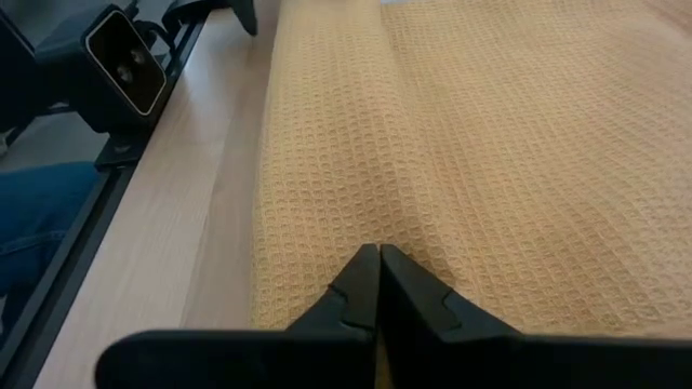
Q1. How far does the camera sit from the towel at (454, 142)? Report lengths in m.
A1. 0.150 m

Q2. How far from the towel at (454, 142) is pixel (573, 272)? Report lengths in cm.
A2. 6.8 cm

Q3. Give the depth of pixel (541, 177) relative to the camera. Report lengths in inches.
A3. 5.2 in

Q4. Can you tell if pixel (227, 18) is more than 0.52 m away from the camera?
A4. no

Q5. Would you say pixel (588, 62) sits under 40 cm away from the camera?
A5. yes

